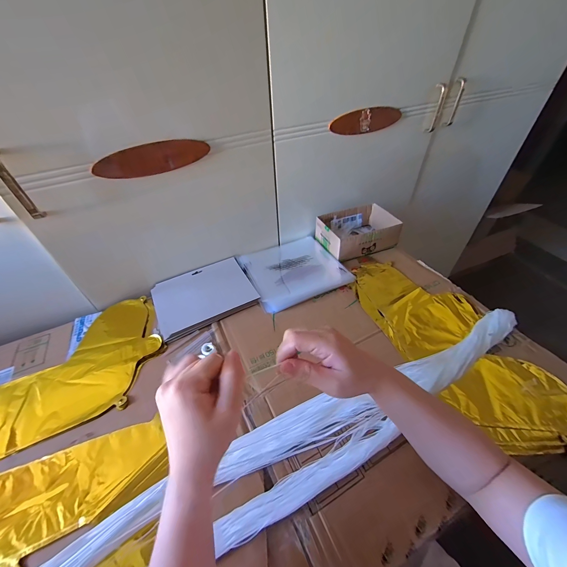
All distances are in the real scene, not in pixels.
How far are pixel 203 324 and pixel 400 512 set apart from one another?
0.425 meters

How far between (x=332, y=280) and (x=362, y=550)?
0.437 m

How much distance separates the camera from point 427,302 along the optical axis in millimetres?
542

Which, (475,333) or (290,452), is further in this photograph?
(475,333)

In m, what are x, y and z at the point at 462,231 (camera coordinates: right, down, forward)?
(0.773, -0.224, 1.117)

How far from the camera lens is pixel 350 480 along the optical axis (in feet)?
1.144

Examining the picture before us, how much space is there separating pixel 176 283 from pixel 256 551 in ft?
1.627

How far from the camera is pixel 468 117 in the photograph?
2.840 feet

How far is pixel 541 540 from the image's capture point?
227 millimetres

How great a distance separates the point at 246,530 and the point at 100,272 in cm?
53.8

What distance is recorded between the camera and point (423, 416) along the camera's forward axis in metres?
0.273

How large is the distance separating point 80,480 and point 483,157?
1363 mm

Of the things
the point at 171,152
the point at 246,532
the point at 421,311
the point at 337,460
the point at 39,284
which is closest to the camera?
the point at 246,532

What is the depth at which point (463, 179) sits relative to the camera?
0.994 meters

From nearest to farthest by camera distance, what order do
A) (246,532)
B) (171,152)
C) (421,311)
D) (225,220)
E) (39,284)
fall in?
(246,532), (171,152), (421,311), (225,220), (39,284)

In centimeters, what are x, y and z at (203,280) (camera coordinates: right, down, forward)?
(-19.1, -0.8, 62.1)

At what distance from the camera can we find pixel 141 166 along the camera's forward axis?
45.8cm

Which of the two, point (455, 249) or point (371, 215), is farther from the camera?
point (455, 249)

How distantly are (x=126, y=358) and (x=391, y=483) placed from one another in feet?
1.542

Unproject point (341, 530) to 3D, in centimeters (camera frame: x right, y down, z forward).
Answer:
(7.1, 30.1, 31.5)

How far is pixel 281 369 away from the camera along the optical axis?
9.53 inches

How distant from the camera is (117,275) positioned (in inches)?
23.23

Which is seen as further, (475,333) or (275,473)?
(475,333)
